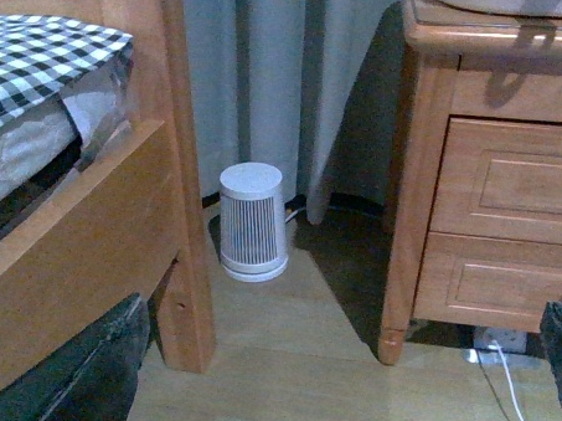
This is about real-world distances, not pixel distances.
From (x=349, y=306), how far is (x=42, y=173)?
1.910 ft

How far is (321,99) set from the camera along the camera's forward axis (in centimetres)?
86.2

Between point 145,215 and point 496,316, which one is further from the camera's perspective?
point 496,316

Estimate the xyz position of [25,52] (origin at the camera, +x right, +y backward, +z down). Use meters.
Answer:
(-0.181, -0.355, -0.112)

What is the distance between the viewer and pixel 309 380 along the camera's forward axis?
71.8 cm

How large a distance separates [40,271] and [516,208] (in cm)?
46.7

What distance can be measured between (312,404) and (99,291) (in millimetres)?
403

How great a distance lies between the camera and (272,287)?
0.878m

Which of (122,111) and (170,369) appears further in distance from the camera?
(170,369)

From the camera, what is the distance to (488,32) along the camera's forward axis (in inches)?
17.32

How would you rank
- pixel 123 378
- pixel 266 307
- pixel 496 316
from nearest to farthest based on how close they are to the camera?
1. pixel 123 378
2. pixel 496 316
3. pixel 266 307

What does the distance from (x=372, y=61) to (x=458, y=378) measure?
1.765 feet

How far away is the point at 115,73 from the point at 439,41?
0.293 meters

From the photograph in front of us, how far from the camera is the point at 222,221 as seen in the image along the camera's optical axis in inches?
36.01

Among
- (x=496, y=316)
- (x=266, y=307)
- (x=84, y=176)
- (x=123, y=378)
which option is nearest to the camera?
(x=123, y=378)

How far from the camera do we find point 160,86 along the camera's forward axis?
47.9cm

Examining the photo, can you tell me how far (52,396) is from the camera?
0.241 feet

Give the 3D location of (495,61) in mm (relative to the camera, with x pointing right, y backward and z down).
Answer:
(203, -459, -141)

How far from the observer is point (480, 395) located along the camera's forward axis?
68.7 cm

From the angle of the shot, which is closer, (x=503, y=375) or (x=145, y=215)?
(x=145, y=215)

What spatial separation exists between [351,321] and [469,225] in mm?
316

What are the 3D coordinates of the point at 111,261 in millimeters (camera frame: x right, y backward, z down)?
(-139, -412, 42)

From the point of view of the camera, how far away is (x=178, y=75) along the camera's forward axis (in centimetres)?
49.5
